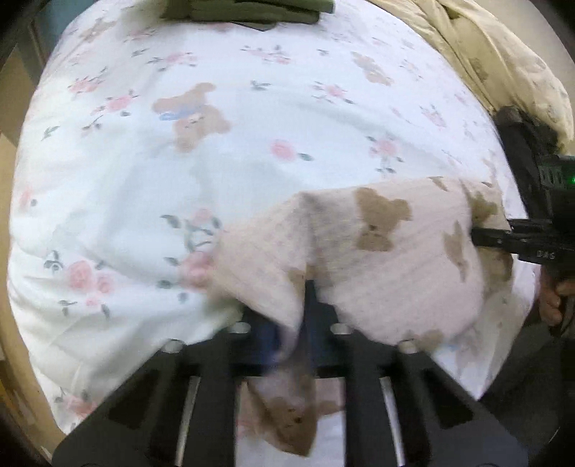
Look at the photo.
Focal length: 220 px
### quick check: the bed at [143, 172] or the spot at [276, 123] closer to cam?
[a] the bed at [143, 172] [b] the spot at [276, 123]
[a]

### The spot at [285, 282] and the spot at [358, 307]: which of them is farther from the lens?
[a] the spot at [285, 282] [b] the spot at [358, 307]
[b]

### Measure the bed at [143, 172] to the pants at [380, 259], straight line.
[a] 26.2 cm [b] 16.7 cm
[b]

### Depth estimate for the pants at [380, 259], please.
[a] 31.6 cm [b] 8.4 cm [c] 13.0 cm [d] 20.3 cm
[c]

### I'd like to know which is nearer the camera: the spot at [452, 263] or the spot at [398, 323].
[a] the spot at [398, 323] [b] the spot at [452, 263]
[a]

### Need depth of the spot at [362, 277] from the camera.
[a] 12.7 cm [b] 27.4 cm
[a]

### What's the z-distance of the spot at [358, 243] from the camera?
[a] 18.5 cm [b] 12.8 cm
[b]

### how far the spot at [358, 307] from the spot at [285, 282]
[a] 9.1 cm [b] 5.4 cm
[b]

